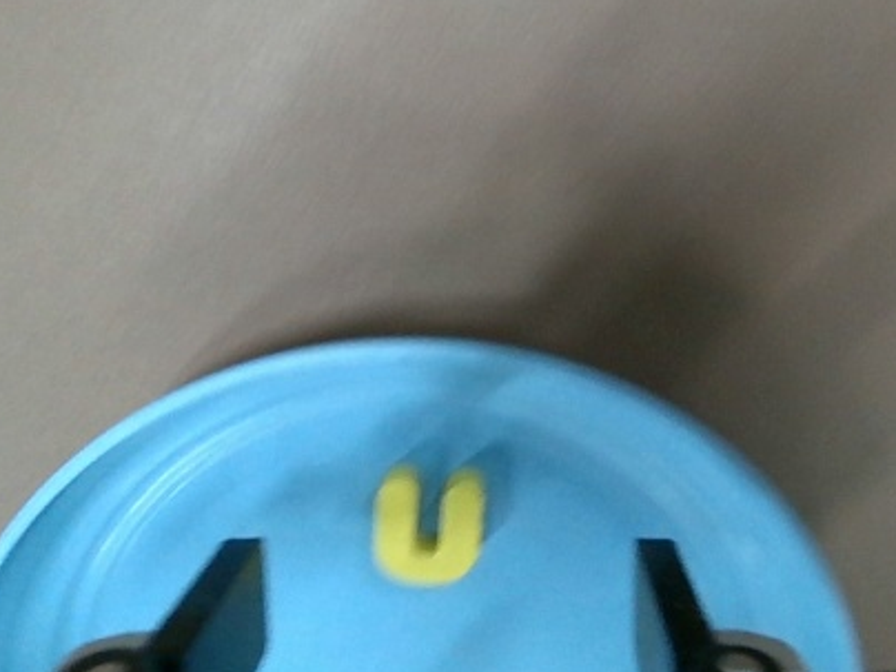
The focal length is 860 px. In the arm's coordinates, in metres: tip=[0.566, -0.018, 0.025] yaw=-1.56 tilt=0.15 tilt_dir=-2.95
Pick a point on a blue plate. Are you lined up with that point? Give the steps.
Blue plate: at (500, 670)
Going straight down, the gripper lands at: (453, 512)
Gap right in the image ≈ 0.010 m
Gap up in the image ≈ -0.043 m
Image right, in the arm's axes = (cos(yaw), sin(yaw)) = (cos(-1.56), sin(-1.56)) = (0.011, -1.000)
Image up, in the arm's axes = (-sin(yaw), cos(yaw)) = (1.000, 0.011)
Move = gap right × image right + gap up × image up = 0.010 × (0.011, -1.000) + (-0.043) × (1.000, 0.011) = (-0.043, -0.010) m
Target = tip + move = (0.566, -0.018) + (-0.043, -0.010) = (0.523, -0.028) m
Distance to move = √((-0.043)² + (-0.010)²) = 0.044 m
Lined up (within 0.02 m)? 0.044 ≥ 0.02, so no
